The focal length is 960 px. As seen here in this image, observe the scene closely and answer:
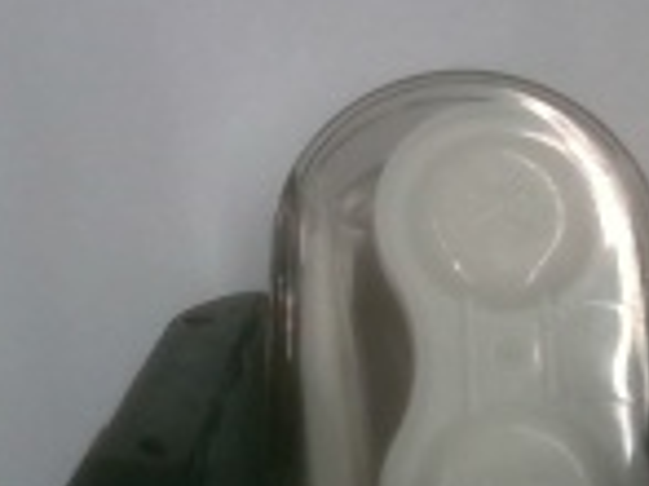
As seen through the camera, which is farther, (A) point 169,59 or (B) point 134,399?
(A) point 169,59

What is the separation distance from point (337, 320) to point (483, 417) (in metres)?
0.017

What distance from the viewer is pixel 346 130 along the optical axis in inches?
3.80

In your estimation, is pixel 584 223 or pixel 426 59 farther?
pixel 426 59

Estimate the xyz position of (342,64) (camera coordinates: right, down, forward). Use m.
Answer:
(0.003, -0.023, 0.128)

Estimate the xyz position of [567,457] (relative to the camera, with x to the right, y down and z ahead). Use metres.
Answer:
(0.021, 0.018, 0.079)

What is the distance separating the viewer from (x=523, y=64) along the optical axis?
127mm

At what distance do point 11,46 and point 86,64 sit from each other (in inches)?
0.41

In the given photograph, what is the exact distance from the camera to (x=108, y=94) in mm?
127

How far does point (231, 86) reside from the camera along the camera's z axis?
0.417ft

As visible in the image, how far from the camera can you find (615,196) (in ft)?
0.293

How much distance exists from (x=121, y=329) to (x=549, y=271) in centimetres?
5.5

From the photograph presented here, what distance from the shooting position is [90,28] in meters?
0.131

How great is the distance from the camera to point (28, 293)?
4.66 inches

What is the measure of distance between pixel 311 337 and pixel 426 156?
0.065 feet

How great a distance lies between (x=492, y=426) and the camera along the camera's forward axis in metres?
0.080

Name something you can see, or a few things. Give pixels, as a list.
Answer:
- clear oval case (470,377)
